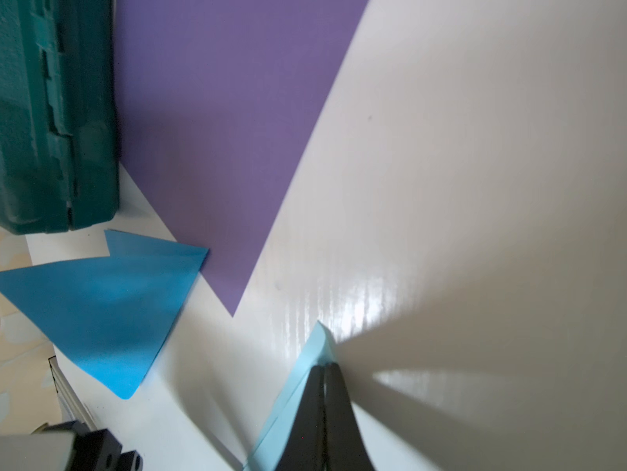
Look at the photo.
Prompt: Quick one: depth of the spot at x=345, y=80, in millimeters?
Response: About 68 millimeters

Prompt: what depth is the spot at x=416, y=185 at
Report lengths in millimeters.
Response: About 64 millimeters

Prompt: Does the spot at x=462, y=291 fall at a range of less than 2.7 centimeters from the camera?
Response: No

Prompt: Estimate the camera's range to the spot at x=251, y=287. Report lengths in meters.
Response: About 0.112 meters

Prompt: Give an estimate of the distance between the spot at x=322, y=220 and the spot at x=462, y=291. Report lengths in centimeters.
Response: About 4.2 centimeters

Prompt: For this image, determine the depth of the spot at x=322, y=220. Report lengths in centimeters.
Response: About 8.2 centimeters

